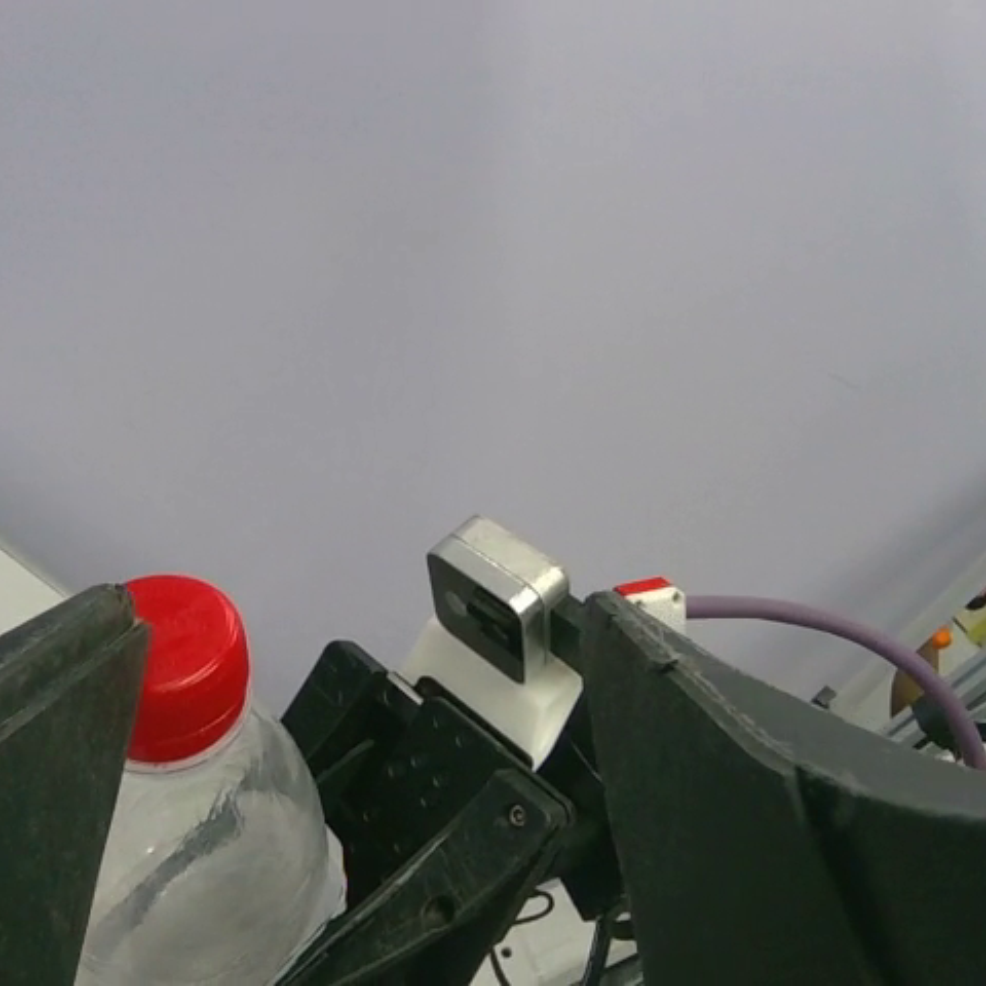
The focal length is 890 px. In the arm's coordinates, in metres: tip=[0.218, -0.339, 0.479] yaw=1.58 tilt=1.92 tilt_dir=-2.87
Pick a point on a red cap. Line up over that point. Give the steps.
Red cap: at (200, 662)
Going straight down, the gripper lands at: (202, 786)
Error right in the picture ≈ -0.015 m
Error up in the picture ≈ -0.001 m
Picture right, in the arm's axes = (cos(yaw), sin(yaw)) = (cos(1.58), sin(1.58)) = (-0.009, 1.000)
Picture up, in the arm's axes = (-sin(yaw), cos(yaw)) = (-1.000, -0.009)
Move = error right × picture right + error up × picture up = -0.015 × (-0.009, 1.000) + (-0.001) × (-1.000, -0.009) = (0.001, -0.015) m
Goal = tip + move = (0.218, -0.339) + (0.001, -0.015) = (0.219, -0.354) m
Distance to move = √(0.001² + (-0.015)²) = 0.015 m
Lined up before moving (within 0.02 m)? 0.015 < 0.02, so yes
